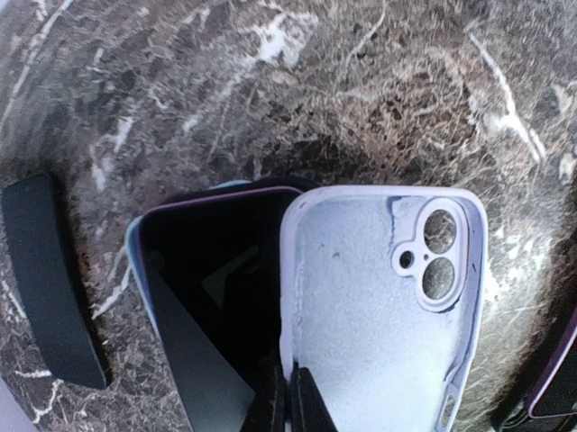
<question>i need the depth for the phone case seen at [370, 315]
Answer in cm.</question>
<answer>10.2 cm</answer>
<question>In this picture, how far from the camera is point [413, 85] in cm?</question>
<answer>12.0 cm</answer>
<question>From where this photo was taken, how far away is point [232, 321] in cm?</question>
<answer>11.1 cm</answer>
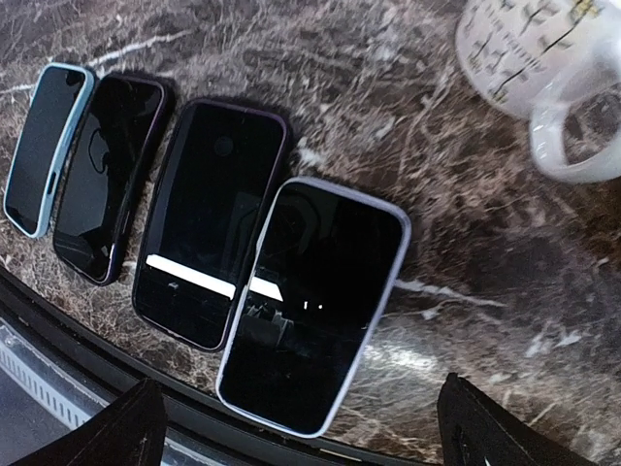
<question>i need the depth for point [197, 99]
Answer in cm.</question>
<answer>19.0 cm</answer>
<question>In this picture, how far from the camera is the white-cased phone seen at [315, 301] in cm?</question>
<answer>17.7 cm</answer>
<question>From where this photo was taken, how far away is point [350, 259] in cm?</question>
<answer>17.3 cm</answer>
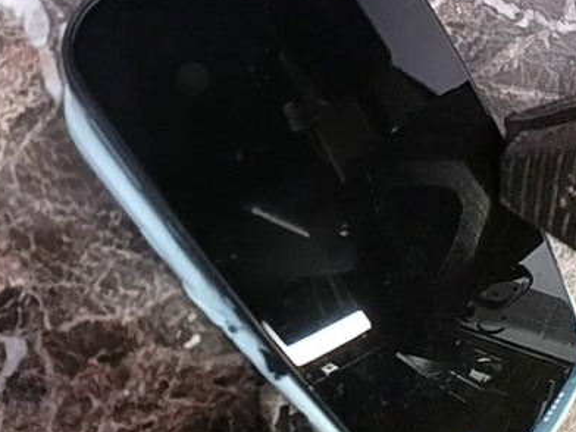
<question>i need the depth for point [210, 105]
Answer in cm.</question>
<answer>7.9 cm</answer>
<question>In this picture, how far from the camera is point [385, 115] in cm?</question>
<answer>9.4 cm</answer>
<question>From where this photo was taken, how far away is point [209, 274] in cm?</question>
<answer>8.1 cm</answer>
